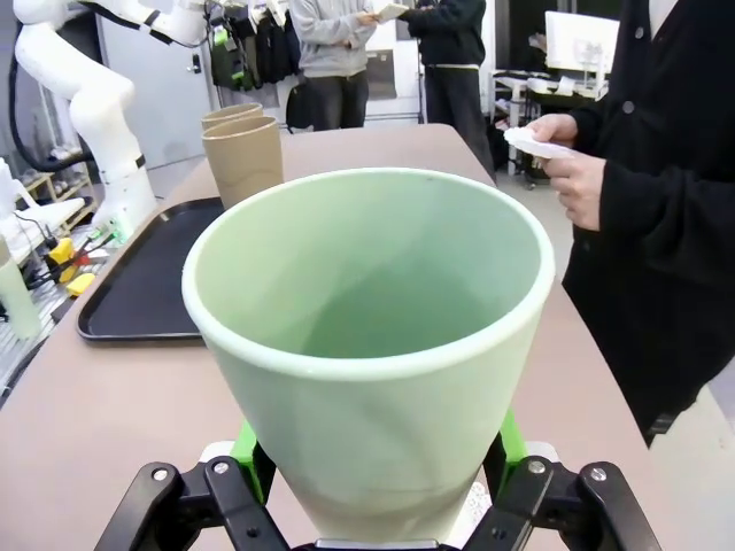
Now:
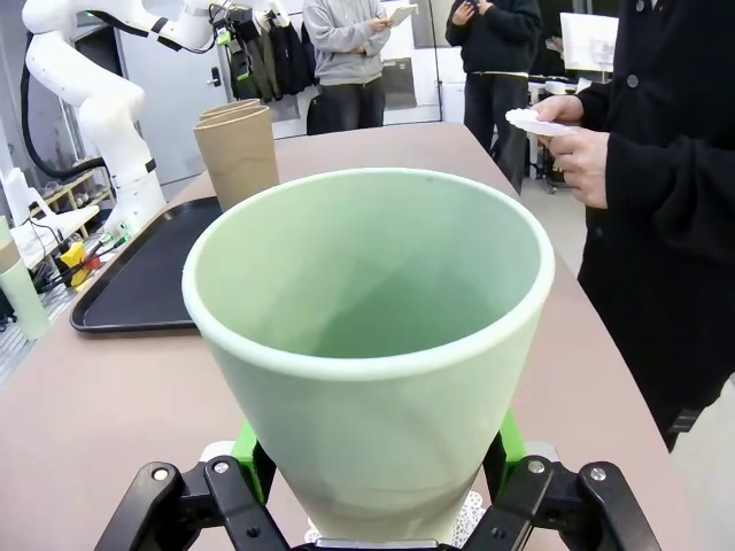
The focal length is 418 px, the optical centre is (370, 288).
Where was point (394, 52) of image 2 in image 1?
[376, 43]
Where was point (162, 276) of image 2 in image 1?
[166, 281]
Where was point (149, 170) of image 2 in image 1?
[139, 166]
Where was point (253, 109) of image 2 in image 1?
[260, 119]
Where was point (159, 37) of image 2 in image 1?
[151, 30]
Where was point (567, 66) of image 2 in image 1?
[550, 64]
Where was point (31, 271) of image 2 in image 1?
[20, 267]
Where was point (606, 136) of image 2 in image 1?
[602, 162]
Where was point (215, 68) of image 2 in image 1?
[196, 55]
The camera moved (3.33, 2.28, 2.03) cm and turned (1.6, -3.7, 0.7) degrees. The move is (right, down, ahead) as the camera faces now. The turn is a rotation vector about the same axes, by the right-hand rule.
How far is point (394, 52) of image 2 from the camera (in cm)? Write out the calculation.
Same point in image 1: (376, 43)
Lens distortion: too large to triangulate
Depth ≈ 371.6 cm
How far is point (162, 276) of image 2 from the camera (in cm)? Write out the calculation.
Same point in image 1: (166, 281)
Lens distortion: too large to triangulate
Depth ≈ 45.9 cm
